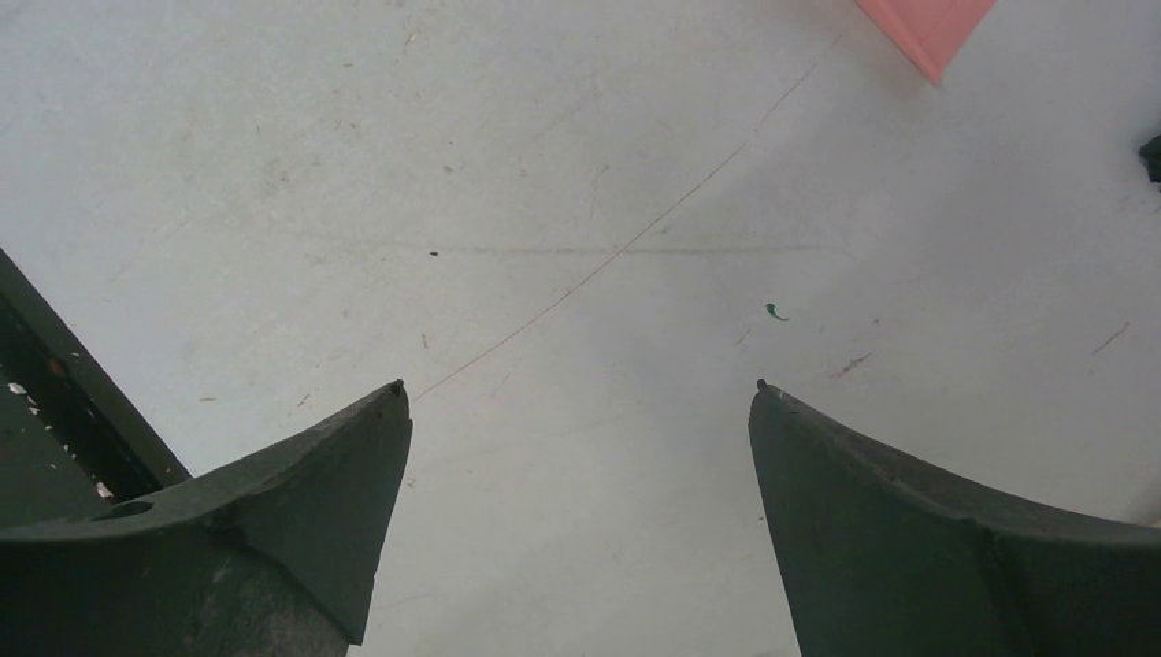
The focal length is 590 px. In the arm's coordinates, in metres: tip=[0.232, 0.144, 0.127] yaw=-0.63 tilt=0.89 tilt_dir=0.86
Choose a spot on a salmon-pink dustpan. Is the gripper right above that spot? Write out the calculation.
Salmon-pink dustpan: pixel (928, 26)
Going straight down, the gripper lands at: (554, 364)
Gap right in the image ≈ 0.179 m
Gap up in the image ≈ 0.160 m
Image right, in the arm's axes = (cos(yaw), sin(yaw)) = (cos(-0.63), sin(-0.63)) = (0.808, -0.589)
Image up, in the arm's axes = (-sin(yaw), cos(yaw)) = (0.589, 0.808)
Move = gap right × image right + gap up × image up = 0.179 × (0.808, -0.589) + 0.160 × (0.589, 0.808) = (0.239, 0.024) m
New position = tip + move = (0.232, 0.144) + (0.239, 0.024) = (0.471, 0.168) m
Distance to move = √(0.239² + 0.024²) = 0.240 m
Lined up (within 0.02 m)? 0.240 ≥ 0.02, so no
